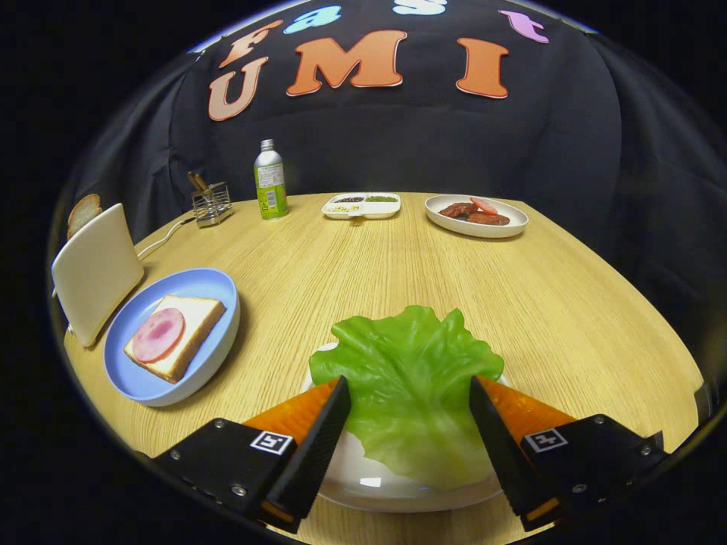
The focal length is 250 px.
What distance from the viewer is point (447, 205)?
1.666 ft

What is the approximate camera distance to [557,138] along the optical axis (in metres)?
0.470

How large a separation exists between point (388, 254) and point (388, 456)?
0.282m

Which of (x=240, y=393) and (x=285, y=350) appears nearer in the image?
(x=240, y=393)

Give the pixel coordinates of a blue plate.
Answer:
(146, 378)

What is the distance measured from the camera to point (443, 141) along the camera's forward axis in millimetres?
609

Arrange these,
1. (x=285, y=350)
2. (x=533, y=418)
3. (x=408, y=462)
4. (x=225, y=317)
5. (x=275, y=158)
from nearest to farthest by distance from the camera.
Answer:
(x=533, y=418), (x=408, y=462), (x=285, y=350), (x=225, y=317), (x=275, y=158)

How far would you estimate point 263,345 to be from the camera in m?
0.197

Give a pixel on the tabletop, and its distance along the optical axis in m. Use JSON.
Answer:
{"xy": [404, 257], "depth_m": 0.327}

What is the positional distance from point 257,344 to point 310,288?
99 millimetres

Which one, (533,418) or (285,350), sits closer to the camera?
(533,418)

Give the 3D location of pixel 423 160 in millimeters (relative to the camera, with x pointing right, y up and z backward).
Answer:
(164, 390, -659)

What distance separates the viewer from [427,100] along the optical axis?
53.3cm

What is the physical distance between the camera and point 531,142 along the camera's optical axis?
1.723 feet

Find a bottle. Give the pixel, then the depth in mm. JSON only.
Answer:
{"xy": [271, 180], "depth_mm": 469}

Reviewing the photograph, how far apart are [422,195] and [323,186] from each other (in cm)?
33.3

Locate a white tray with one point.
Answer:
(388, 492)

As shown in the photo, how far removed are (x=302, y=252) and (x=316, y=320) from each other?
16.8 centimetres

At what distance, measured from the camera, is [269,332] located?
0.211 meters

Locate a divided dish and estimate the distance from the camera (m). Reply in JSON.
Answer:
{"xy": [362, 205], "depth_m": 0.513}

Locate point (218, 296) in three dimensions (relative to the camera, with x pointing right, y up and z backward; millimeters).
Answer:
(-168, -28, -248)

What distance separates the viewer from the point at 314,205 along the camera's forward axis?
0.603 metres

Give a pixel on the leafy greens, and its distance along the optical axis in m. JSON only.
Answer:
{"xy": [407, 378], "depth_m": 0.130}
